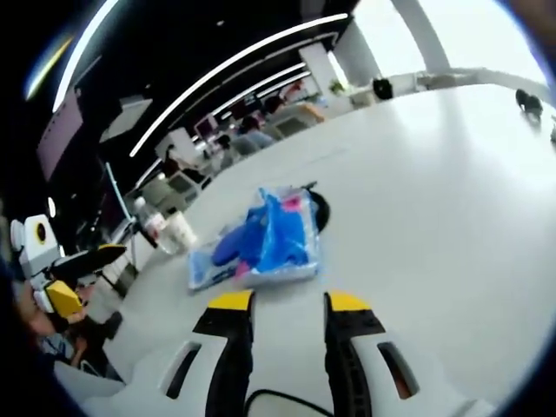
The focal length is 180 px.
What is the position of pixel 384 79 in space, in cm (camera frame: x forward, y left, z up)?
(153.2, -115.2, 156.3)

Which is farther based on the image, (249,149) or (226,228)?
(249,149)

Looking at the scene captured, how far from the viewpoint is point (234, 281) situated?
0.235 m

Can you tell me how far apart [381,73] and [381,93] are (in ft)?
7.163

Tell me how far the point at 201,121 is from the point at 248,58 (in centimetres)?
255.1

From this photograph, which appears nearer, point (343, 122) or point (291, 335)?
point (291, 335)

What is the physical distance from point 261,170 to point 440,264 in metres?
0.608

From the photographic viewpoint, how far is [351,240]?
200mm

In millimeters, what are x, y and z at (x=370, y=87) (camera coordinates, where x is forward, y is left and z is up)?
(2470, -1479, 2201)

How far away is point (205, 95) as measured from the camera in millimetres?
4178

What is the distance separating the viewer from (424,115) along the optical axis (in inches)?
15.60

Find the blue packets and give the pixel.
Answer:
(261, 243)

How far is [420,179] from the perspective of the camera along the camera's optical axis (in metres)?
0.215

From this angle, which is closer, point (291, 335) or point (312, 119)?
point (291, 335)

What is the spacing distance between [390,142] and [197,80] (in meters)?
4.351

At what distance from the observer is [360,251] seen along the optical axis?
0.181 metres

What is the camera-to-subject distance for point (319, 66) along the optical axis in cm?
401.4

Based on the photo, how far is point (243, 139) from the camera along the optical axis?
2.185 meters
